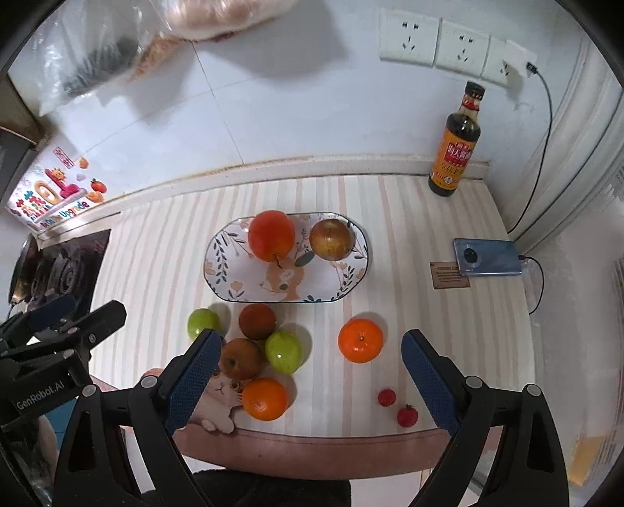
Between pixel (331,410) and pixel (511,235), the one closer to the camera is pixel (331,410).
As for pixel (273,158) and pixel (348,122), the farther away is pixel (273,158).
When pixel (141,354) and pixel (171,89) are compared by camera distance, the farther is pixel (141,354).
